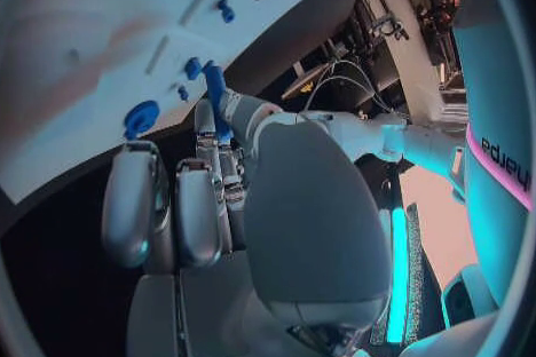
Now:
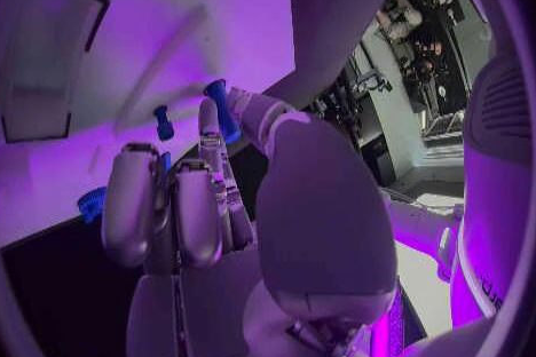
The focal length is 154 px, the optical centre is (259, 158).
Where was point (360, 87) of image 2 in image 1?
[375, 32]
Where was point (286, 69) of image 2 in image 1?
out of view
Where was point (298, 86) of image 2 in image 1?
[317, 13]
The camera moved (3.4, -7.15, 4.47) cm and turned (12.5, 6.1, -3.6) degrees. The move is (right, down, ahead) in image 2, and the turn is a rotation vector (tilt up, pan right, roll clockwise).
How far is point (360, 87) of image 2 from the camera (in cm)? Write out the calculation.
In image 1: (375, 32)
Lens distortion: too large to triangulate
Depth ~ 117.9 cm
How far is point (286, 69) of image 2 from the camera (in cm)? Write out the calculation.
In image 1: out of view, so can't triangulate
Depth ~ 19.8 cm
